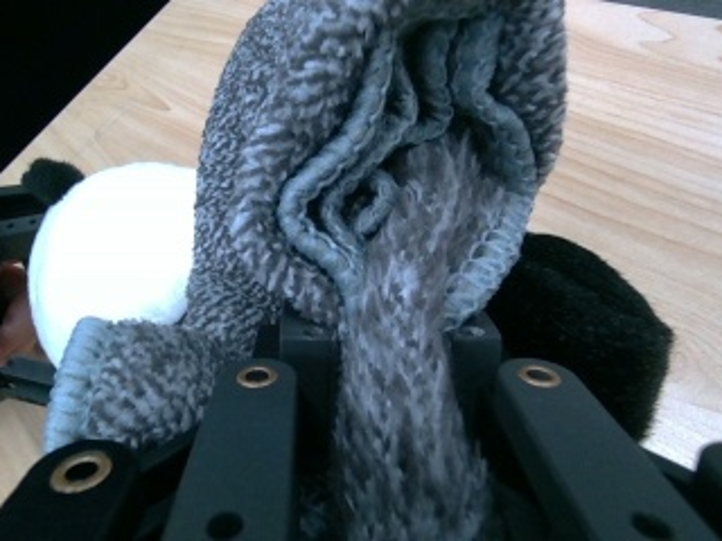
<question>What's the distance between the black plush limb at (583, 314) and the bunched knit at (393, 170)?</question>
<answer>4.8 cm</answer>
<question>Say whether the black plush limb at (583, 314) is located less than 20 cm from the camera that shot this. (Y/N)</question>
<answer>Y</answer>
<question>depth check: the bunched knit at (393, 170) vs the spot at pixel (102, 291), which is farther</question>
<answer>the spot at pixel (102, 291)</answer>
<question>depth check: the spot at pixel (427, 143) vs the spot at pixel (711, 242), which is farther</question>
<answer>the spot at pixel (711, 242)</answer>
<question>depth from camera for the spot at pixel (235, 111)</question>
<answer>8.8 cm</answer>
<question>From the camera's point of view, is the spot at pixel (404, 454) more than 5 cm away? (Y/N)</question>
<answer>Y</answer>
